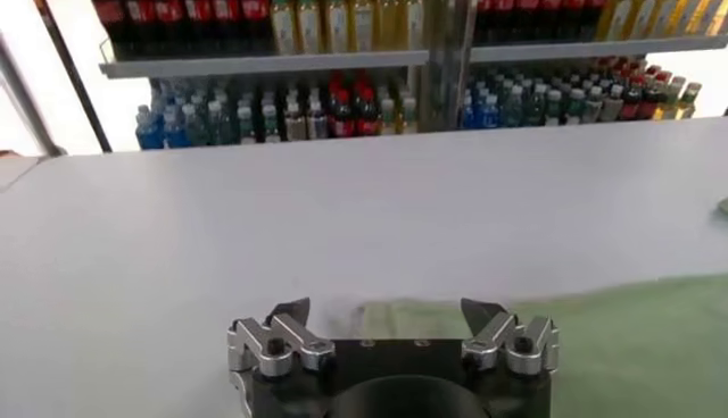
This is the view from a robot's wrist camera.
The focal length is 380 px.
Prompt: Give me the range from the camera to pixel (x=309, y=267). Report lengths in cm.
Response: 26.8

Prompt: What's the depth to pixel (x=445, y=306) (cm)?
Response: 23.9

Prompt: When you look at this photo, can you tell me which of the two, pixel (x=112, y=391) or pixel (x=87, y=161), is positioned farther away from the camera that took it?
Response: pixel (x=87, y=161)

